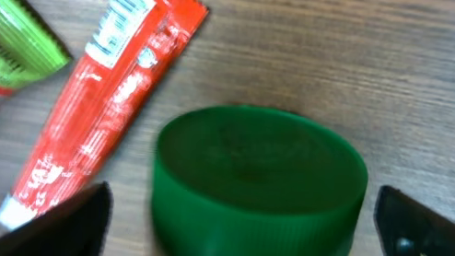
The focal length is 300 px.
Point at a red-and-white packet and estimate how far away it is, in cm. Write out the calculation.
Pixel: (155, 16)
Endpoints: (65, 86), (127, 126)
Apparent size = sqrt((127 - 65)^2 + (126 - 86)^2) = 74 px
Actual size ≈ 3.1 cm
Depth = focal length * actual size / apparent size = 300 * 3.1 / 74 = 12.6 cm
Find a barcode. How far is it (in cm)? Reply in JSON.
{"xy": [132, 4], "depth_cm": 11.5}
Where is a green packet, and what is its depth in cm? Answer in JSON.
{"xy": [9, 53], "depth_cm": 12.1}
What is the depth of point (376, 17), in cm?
11.2
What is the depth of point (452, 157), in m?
0.123
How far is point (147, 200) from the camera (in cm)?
15.0
